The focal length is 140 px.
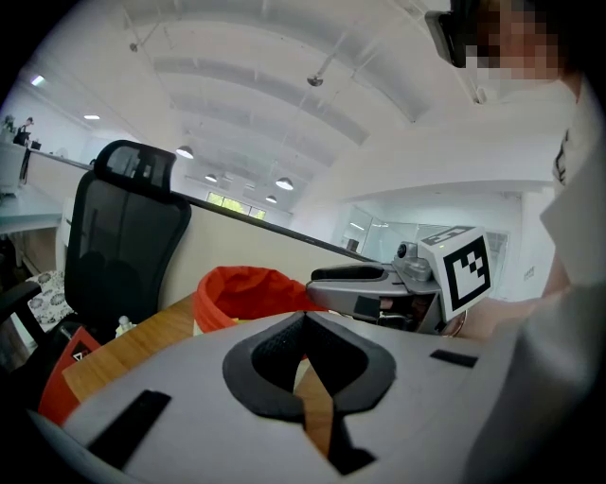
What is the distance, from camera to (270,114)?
2.77 metres

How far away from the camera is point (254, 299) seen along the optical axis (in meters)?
0.25

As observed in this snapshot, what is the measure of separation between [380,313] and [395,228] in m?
4.50

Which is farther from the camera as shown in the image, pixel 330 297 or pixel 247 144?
pixel 247 144

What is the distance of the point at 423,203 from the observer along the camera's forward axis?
9.533 feet

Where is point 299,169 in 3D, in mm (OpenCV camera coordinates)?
(-172, -2503, 4724)

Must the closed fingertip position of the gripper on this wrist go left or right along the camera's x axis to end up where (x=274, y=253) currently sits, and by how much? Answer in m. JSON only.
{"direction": "left", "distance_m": 0.146}

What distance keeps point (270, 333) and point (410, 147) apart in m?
2.87

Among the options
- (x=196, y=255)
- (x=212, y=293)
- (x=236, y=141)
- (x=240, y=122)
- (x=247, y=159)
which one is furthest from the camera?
(x=247, y=159)

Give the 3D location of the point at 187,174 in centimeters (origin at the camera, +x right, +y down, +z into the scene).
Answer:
(-451.8, -257.3, 434.0)

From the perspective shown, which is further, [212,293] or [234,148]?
[234,148]

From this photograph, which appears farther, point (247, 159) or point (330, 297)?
point (247, 159)

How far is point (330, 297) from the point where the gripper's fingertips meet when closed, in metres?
0.03

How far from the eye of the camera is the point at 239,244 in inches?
22.97

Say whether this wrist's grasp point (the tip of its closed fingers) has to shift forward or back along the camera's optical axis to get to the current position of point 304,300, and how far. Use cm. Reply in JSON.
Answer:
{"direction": "forward", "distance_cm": 13.0}

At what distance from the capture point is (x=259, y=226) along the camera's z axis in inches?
24.23

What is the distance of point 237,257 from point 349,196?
9.881 feet

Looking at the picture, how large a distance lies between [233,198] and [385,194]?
5.52m

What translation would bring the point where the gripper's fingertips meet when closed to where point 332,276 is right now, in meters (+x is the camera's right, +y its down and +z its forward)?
(0.030, -0.004, 0.079)

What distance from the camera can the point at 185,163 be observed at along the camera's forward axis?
4038mm

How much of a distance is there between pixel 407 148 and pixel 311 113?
217.4 cm

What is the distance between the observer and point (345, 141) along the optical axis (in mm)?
3104

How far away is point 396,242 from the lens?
3.65m

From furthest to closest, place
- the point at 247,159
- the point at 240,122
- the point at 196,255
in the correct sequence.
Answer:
1. the point at 247,159
2. the point at 240,122
3. the point at 196,255

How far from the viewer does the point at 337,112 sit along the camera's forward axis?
239.7 centimetres

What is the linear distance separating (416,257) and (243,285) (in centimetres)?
25.6

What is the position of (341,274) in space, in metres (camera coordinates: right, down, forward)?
(0.050, 0.047, 0.189)
